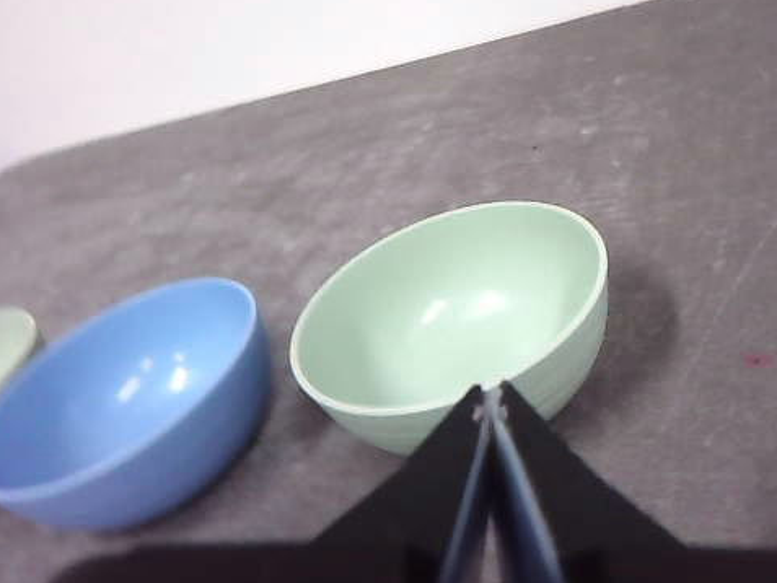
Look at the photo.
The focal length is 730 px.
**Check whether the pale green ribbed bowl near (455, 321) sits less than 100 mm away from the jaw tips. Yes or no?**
No

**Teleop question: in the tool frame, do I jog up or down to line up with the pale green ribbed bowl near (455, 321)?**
Down

